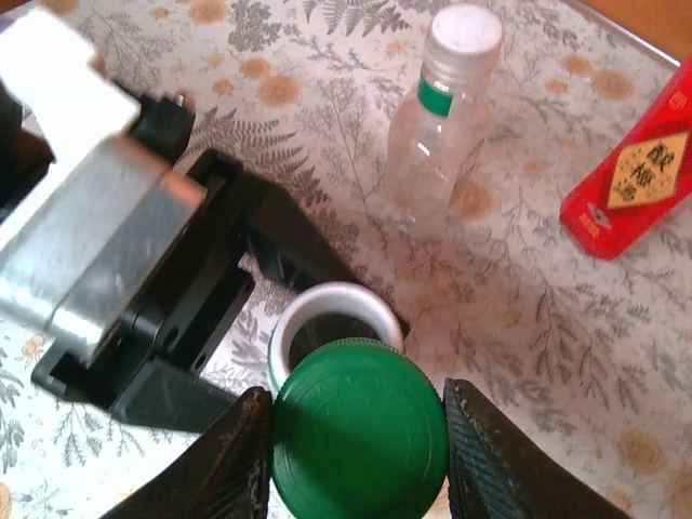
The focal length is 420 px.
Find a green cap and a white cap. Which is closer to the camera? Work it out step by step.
Green cap: pixel (359, 422), depth ~ 8.7 cm
White cap: pixel (467, 32), depth ~ 21.4 cm
Compare the depths: 8.7 < 21.4
Closer to the camera: green cap
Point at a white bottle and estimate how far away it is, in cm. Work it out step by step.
Position in the image: (440, 124)
Edges: (402, 102), (485, 136)
Apparent span = sqrt((485 - 402)**2 + (136 - 102)**2) = 90 px
True span ~ 5.8 cm
Distance from the camera = focal length * true span / apparent span = 420 * 5.8 / 90 = 27.1 cm
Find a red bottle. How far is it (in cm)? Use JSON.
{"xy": [642, 178], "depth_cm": 26.0}
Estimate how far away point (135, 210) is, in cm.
8.6
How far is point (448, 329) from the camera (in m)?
0.318
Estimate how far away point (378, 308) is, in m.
0.120
